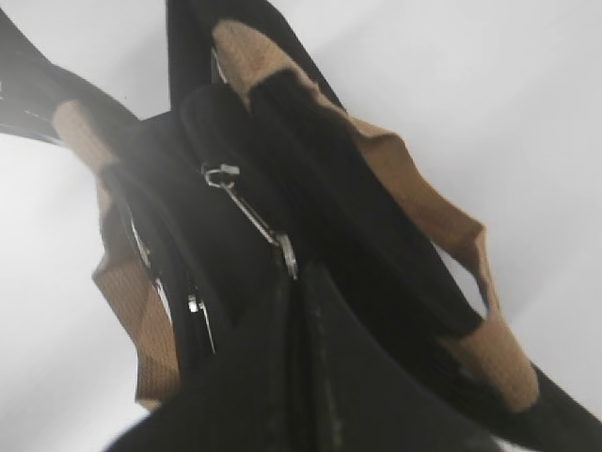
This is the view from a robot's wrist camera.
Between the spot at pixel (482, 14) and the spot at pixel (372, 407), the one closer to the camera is the spot at pixel (372, 407).
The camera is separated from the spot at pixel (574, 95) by 33.4 cm.
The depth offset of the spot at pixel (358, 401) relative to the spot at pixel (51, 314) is -25.3 cm.
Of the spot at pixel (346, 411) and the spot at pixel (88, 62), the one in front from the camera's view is the spot at pixel (346, 411).
